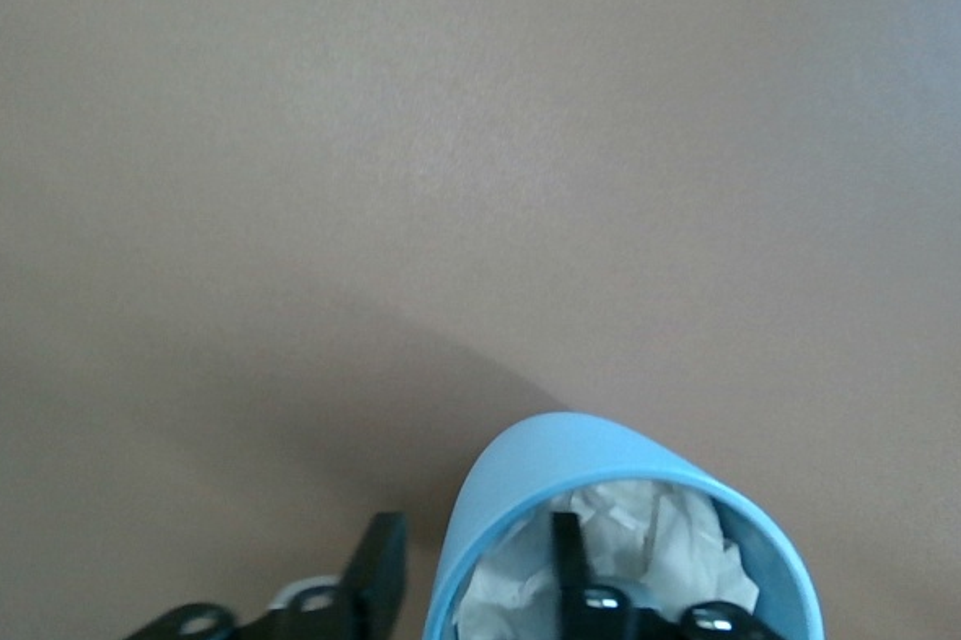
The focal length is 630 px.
### how much do we shift the wrist sideways to center the fingers on the paper-stuffed cup at pixel (624, 562)
[A] left: 1.4 in [B] right: 1.4 in
[B]

